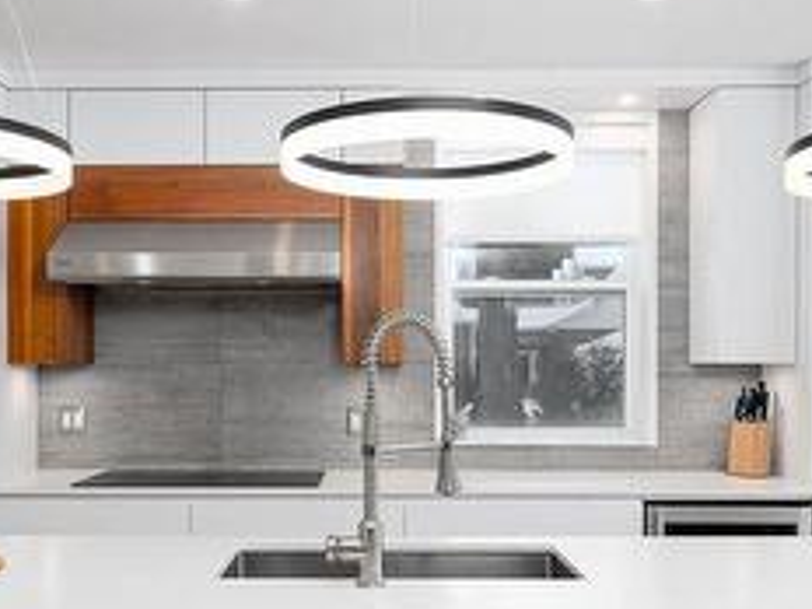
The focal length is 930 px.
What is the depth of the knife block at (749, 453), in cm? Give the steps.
Opposite edges: (749, 421), (749, 478)
True size ≈ 23.6 cm
Size in pixels = 478 - 421 = 57 px
Distance from the camera = focal length · true size / size in pixels = 930 · 23.6 / 57 = 385.1 cm
